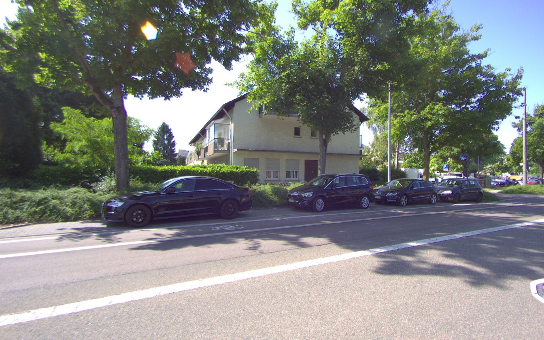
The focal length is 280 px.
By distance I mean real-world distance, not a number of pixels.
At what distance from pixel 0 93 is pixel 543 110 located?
150 ft

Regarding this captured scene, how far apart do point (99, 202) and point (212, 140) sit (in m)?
13.7

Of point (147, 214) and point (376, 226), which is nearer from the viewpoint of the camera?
point (376, 226)

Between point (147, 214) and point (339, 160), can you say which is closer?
point (147, 214)

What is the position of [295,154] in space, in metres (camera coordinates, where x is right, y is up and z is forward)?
(1.84, 1.47, 23.82)

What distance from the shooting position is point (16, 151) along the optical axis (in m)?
12.2

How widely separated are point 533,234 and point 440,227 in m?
2.01

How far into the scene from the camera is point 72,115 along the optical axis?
13434mm

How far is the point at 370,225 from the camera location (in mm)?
7893

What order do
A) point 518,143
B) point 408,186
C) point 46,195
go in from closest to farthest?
1. point 46,195
2. point 408,186
3. point 518,143

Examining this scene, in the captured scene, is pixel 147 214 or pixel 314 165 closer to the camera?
pixel 147 214

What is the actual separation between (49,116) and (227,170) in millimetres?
17588

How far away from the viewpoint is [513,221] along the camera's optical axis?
8514mm

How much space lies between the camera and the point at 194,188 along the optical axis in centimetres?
1038

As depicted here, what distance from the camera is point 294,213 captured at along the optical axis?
35.9 ft

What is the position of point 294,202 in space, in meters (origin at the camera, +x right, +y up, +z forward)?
(0.91, -1.27, 12.20)

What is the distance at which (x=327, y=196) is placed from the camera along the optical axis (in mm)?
12331

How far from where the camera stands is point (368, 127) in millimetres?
33677

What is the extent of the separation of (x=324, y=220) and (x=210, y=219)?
375 cm

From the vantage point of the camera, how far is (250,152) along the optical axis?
22294 millimetres

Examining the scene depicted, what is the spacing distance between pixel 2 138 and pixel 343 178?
1464cm

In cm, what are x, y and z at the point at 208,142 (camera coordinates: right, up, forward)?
(-592, 253, 2501)

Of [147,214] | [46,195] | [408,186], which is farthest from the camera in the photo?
[408,186]
